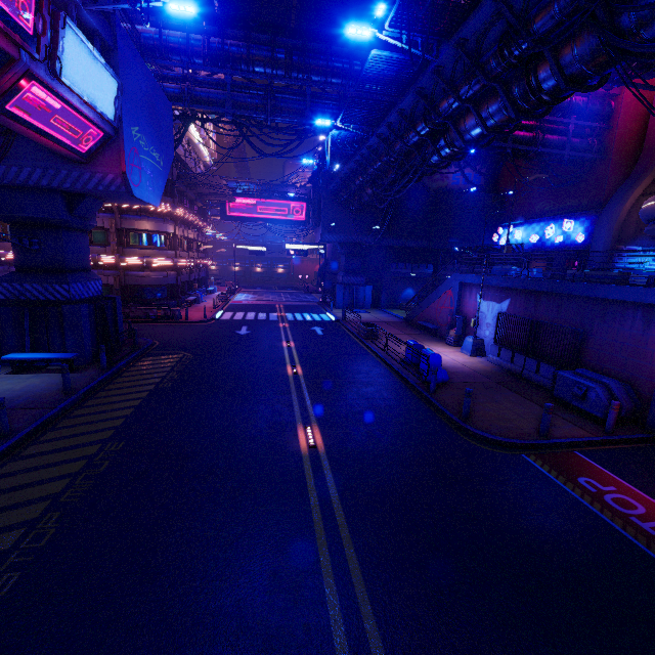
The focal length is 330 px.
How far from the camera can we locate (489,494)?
7699 mm

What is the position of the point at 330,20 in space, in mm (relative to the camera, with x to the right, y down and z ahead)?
(152, -18178, 19422)

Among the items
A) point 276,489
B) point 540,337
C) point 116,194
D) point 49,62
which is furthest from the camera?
point 540,337

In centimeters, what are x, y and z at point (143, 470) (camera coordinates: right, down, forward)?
(-449, 349, 800)

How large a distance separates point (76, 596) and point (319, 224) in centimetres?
3320

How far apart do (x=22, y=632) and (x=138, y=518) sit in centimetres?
212

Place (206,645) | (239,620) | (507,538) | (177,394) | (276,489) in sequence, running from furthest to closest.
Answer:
(177,394) → (276,489) → (507,538) → (239,620) → (206,645)

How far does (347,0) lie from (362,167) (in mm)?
8465

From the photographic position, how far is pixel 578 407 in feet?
38.9

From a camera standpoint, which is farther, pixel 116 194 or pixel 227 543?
pixel 116 194

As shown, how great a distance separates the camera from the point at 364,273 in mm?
37531

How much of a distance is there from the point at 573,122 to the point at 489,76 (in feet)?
67.3

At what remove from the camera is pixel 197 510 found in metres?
6.82

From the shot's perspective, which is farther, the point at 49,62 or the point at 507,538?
the point at 49,62

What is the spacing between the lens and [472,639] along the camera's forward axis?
468 cm

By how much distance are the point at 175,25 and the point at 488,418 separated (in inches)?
1071

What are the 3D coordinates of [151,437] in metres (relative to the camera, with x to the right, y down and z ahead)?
(-5.06, 3.17, 9.45)

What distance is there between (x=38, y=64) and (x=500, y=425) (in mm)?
16676

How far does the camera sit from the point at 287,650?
444 cm

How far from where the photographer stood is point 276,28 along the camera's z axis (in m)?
19.9

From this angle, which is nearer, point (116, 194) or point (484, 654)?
point (484, 654)

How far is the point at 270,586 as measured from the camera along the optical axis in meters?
5.29

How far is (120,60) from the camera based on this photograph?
12.4m
